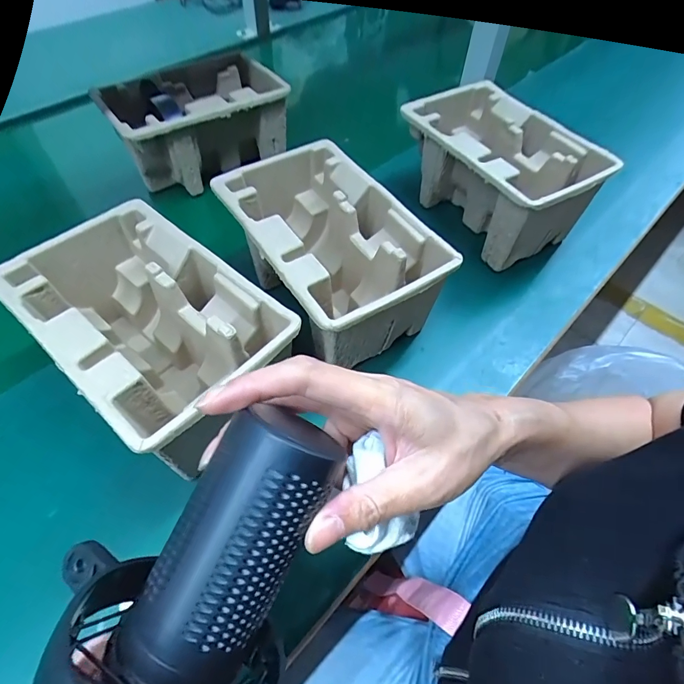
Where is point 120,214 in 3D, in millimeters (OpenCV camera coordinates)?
(-206, -118, 380)

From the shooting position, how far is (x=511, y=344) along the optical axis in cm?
44.0

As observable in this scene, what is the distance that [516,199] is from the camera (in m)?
0.411

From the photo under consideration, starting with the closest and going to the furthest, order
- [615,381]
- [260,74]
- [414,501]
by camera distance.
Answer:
[414,501]
[260,74]
[615,381]

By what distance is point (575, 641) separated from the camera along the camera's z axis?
17.4 centimetres

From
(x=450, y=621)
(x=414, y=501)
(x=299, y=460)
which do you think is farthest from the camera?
(x=450, y=621)

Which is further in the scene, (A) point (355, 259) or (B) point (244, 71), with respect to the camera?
(B) point (244, 71)

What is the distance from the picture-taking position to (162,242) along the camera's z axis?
1.202 ft

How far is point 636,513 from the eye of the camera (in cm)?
18.6

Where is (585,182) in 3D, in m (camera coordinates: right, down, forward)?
(0.248, -0.162, 0.416)

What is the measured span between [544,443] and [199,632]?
0.664 feet

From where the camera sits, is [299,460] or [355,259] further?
[355,259]

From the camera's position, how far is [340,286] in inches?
18.55

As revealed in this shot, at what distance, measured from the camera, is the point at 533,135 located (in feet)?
1.621

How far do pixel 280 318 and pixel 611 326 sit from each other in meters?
1.430

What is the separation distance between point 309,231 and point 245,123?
0.198m

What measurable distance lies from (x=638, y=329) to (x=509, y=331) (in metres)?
1.219

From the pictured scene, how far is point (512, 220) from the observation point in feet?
1.416

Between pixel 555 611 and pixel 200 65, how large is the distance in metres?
0.663

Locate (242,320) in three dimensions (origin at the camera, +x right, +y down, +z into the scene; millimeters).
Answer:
(-84, -18, 348)

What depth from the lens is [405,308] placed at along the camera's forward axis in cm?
36.2

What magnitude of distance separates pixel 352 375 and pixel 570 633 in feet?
0.479

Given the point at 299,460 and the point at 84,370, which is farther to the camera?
the point at 84,370
